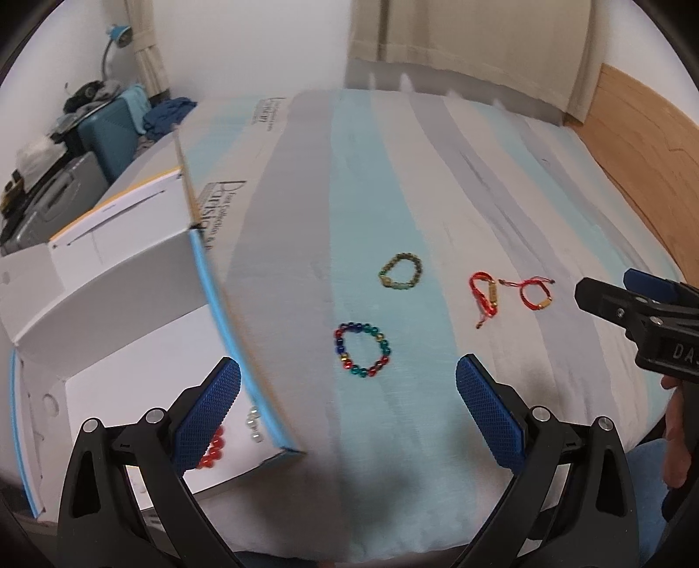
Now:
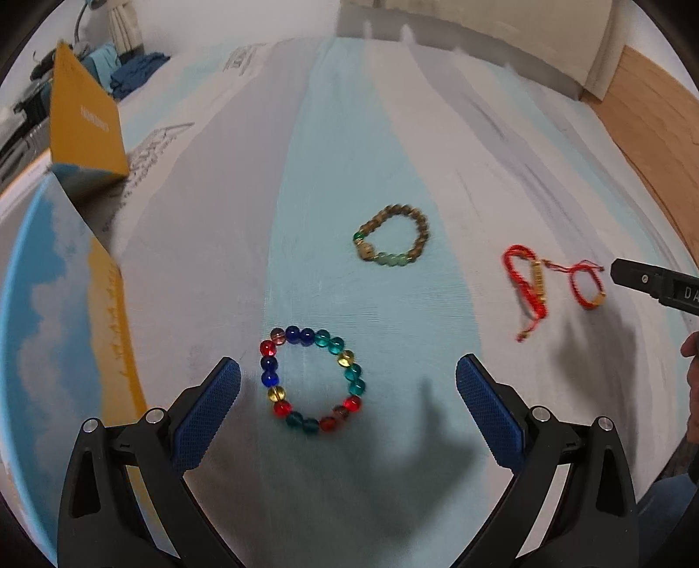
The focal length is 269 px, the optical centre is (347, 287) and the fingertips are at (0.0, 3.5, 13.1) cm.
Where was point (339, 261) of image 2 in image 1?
[372, 287]
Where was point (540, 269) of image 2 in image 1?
[495, 286]
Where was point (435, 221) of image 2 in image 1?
[426, 261]
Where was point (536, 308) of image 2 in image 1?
[488, 309]
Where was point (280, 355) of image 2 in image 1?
[345, 337]
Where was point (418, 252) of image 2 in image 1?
[416, 281]
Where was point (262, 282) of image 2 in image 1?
[329, 296]
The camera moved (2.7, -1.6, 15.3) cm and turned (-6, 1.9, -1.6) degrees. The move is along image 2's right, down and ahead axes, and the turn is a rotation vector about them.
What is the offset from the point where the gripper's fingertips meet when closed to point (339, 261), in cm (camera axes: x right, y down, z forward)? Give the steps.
Same point in image 1: (372, 287)
Lens distortion: small
Without the rotation = (372, 287) rotated by (6, -1.9, 1.6) degrees = (364, 259)
Disparity in x = 364 − 339 = 25 px
Pixels from centre = 364 − 347 = 17 px
Depth = (focal length × move right − pixels from centre × move ahead) ÷ disparity = (269 × 2.7 − 17 × 15.3) ÷ 25 = (726.3 − 260.1) ÷ 25 = 466.2 ÷ 25 = 18.6 cm
Right of the camera = (x − centre x) × depth ÷ focal length = (339 − 347) × 18.6 ÷ 269 = -0.6 cm
Down from the camera = (y − centre y) × depth ÷ focal length = (261 − 287) × 18.6 ÷ 269 = -1.8 cm
Offset = (right, down, depth) − fingertips = (-0.6, -1.8, 18.6) − (0.0, 3.5, 13.1) = (-0.6, -5.3, 5.5) cm
Between the fingers? no
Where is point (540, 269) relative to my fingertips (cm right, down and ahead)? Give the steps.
Same point in image 1: (495, 286)
Lens distortion: too large to triangulate
Estimated depth ≈ 19.6 cm
Right of the camera ≈ 17.3 cm
Down from the camera ≈ -1.6 cm
Offset = (right, down, depth) − fingertips = (17.3, -1.6, 19.6) − (0.0, 3.5, 13.1) = (17.3, -5.1, 6.5) cm
Between the fingers? no
